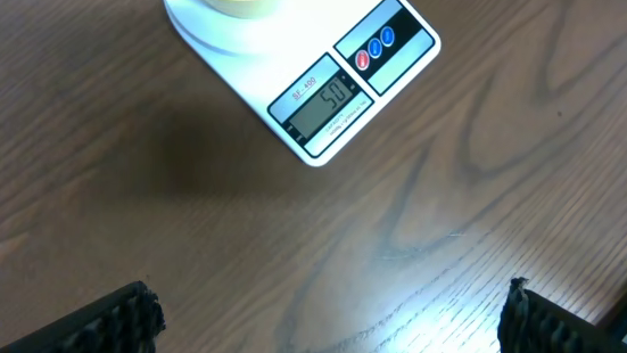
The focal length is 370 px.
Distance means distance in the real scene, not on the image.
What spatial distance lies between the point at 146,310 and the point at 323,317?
21.2 cm

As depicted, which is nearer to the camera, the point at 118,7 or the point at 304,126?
the point at 304,126

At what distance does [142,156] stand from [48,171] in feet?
0.25

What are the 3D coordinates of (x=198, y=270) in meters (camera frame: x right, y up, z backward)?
(-0.090, -0.074, -0.297)

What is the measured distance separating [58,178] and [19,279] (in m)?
0.08

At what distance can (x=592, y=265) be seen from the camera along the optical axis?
11.30 inches

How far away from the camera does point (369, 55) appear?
0.970 ft

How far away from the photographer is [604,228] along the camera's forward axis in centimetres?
29.1

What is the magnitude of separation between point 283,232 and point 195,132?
0.363 feet

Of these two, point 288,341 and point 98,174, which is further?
point 98,174

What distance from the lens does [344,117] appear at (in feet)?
0.96

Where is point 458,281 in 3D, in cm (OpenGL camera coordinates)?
(11.6, -8.4, -28.9)

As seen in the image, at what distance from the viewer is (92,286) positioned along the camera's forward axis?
0.30 m

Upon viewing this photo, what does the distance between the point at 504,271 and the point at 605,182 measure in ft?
0.38

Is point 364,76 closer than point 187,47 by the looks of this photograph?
Yes

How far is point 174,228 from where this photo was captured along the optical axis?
0.989ft

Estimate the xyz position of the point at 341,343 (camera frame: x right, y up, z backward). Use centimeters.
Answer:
(2.3, -13.0, -28.6)

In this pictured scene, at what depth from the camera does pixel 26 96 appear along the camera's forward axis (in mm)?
320

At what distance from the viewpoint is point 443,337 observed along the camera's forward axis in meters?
0.28

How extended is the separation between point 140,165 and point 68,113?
7.7cm

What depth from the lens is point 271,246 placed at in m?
0.30
